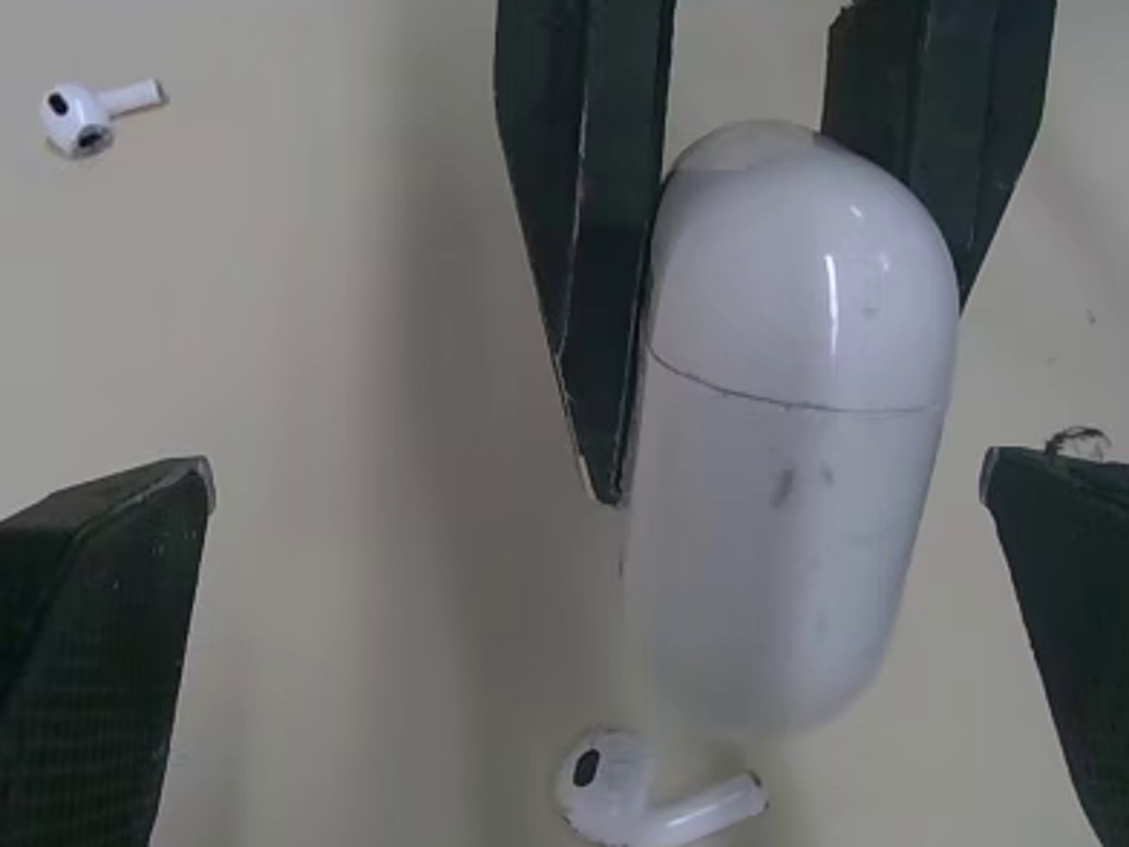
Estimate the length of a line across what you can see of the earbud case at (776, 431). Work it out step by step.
True size ≈ 2.3 cm
Edge pixels: (635, 415), (936, 450)
Size in the image = √((936 − 635)² + (450 − 415)²) = 303 px
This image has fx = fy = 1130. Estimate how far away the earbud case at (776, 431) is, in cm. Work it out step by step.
Distance from the camera = focal length × true size / size in the image = 1130 × 2.3 / 303 = 8.6 cm
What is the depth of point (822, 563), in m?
0.083
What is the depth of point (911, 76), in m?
0.098
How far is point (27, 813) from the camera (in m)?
0.064
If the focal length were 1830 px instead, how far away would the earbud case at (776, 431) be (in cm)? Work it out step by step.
Distance from the camera = focal length × true size / size in the image = 1830 × 2.3 / 303 = 13.9 cm
